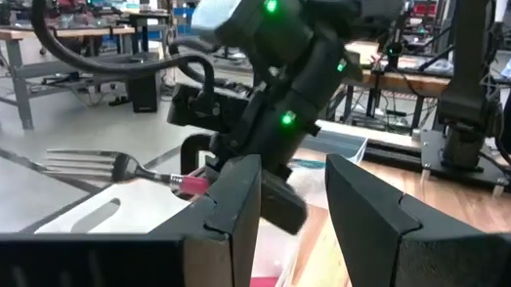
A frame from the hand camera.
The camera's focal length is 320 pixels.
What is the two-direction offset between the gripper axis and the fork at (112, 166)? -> The sideways and vertical offset from the gripper's axis to the fork at (112, 166) is 12.8 centimeters to the left and 6.3 centimeters down.
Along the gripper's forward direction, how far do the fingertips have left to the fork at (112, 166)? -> The fork at (112, 166) is 11.4 centimeters ahead.
